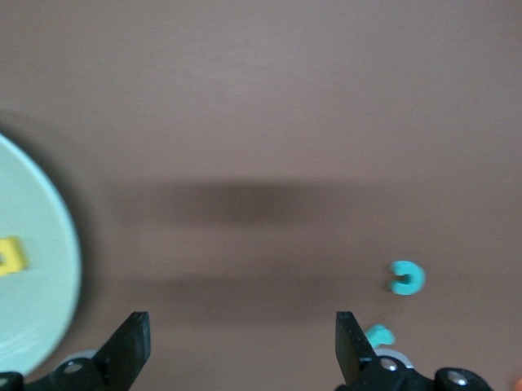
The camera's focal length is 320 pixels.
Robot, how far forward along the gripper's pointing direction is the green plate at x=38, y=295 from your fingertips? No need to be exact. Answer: 5 cm
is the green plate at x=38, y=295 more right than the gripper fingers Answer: no
